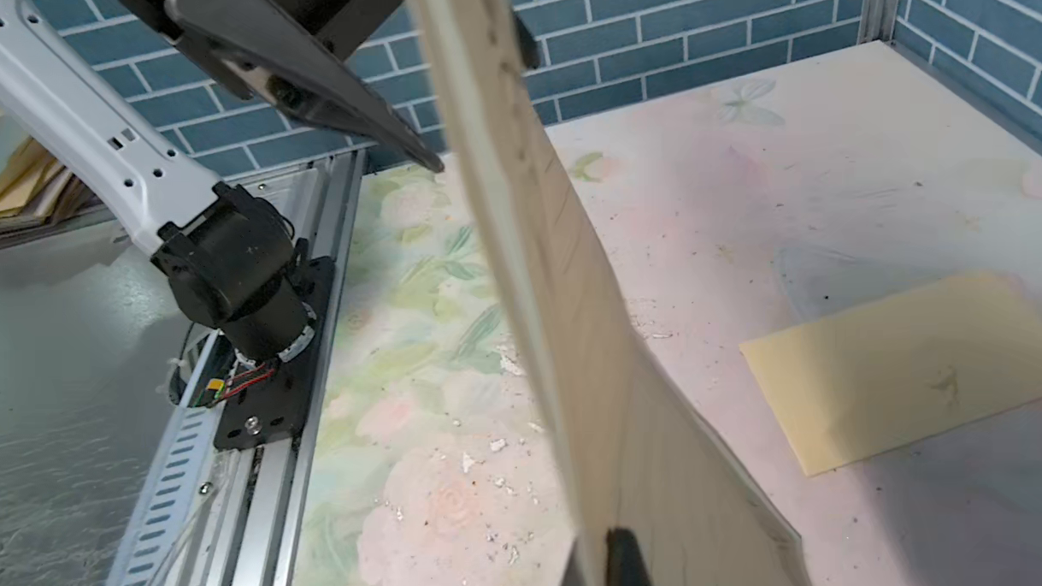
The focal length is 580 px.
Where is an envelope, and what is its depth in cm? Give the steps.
Position in the image: (917, 377)
Endpoints: (899, 293), (946, 431)
Apparent size = √((946 - 899)² + (431 - 293)²) = 146 px
True size ≈ 11.1 cm
Depth = focal length · true size / apparent size = 580 · 11.1 / 146 = 44.1 cm
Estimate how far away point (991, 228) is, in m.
0.52
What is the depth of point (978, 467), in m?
0.38
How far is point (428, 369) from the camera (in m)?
0.50
